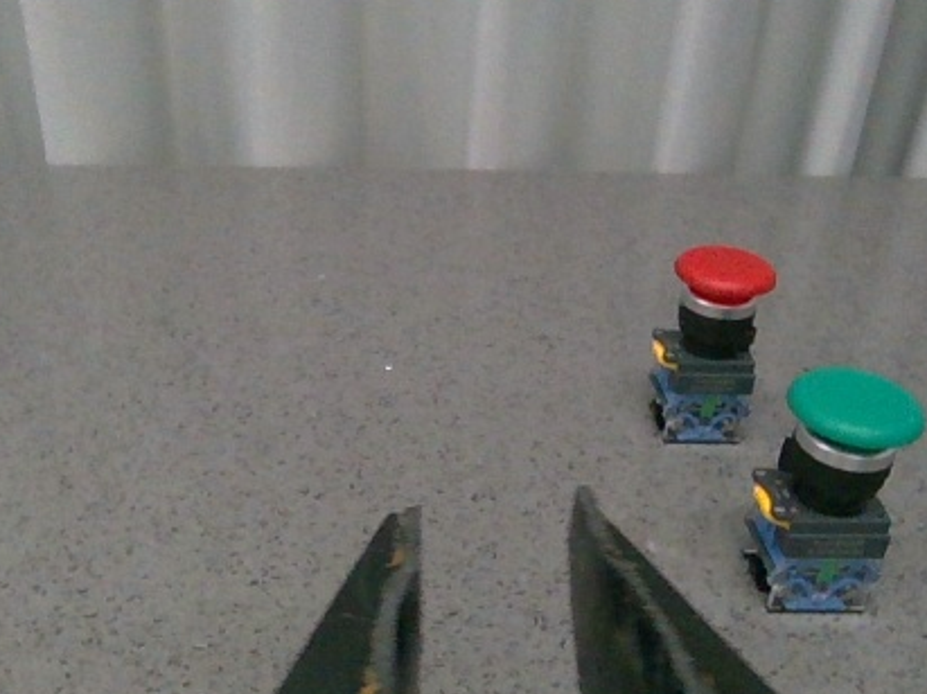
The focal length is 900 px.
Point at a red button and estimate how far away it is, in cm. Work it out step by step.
Position in the image: (725, 276)
Opposite edges: (680, 276), (774, 276)
Apparent span = 774 - 680 = 94 px
Actual span ≈ 3.5 cm
Distance from the camera = focal length * actual span / apparent span = 900 * 3.5 / 94 = 33.5 cm
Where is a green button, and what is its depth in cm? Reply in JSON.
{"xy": [851, 406], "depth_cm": 27.1}
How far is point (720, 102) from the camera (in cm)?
66.8
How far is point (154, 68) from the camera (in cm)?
67.4
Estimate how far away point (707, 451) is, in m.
0.373
